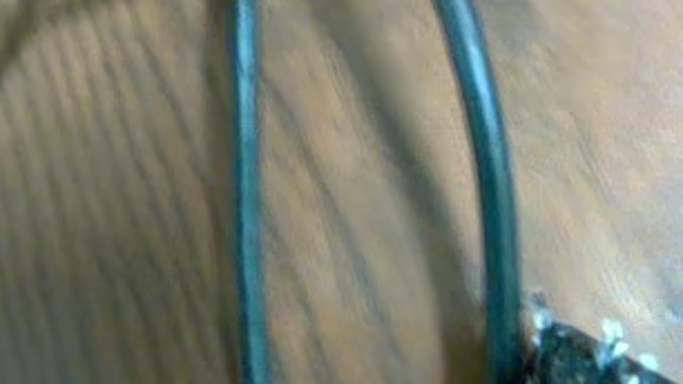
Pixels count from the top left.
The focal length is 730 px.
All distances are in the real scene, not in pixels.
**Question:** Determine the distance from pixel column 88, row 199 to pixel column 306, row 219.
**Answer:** Looks like 0.042 meters.

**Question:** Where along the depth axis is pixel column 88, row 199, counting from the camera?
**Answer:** I'd estimate 0.128 meters.

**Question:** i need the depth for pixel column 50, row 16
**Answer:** 0.139 meters or so.

